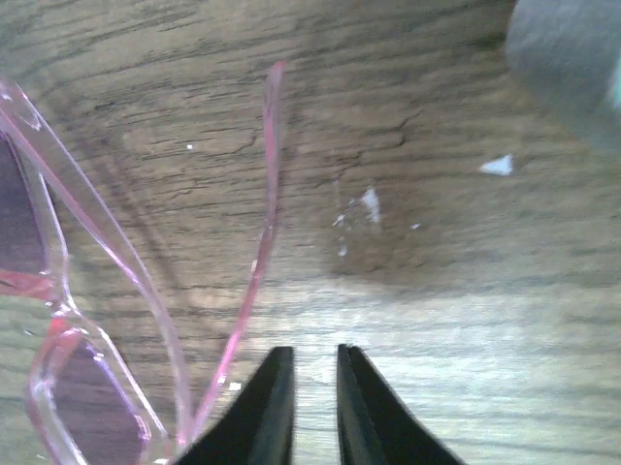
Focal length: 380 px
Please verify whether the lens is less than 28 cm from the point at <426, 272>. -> Yes
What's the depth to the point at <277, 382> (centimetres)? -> 7.3 cm
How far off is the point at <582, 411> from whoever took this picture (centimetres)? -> 11.7 cm
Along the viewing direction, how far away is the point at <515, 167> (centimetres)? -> 10.4 cm
